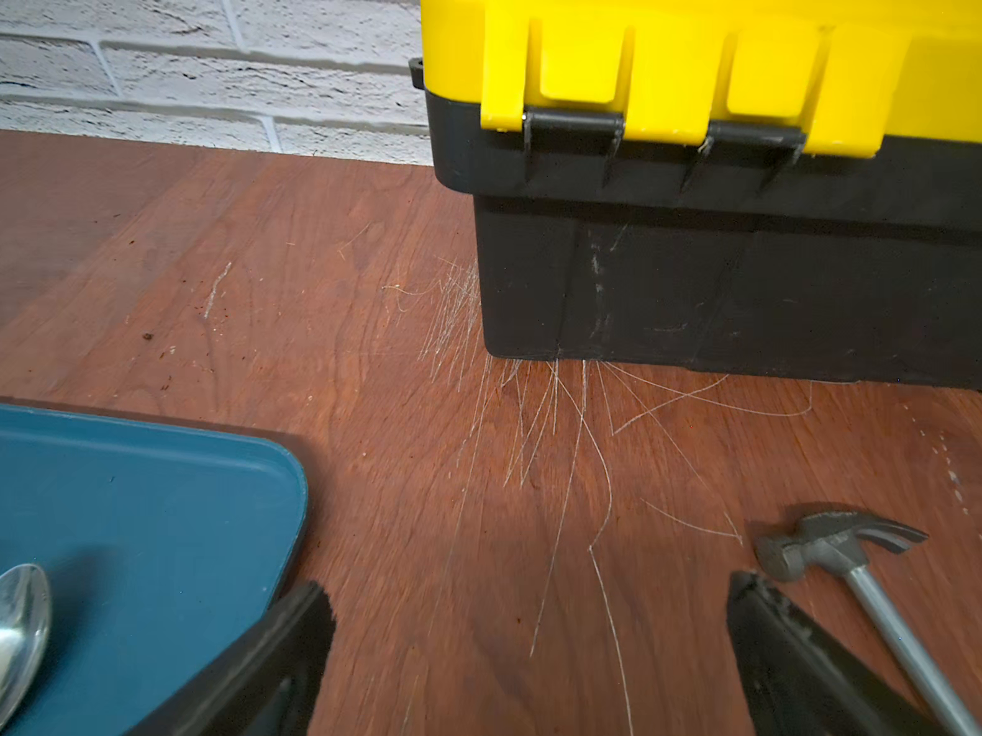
To reach the blue tray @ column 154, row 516, the hand has to go left.
Only counting the approach direction, the blue tray is forward of the fingertip plane by 6.2 cm.
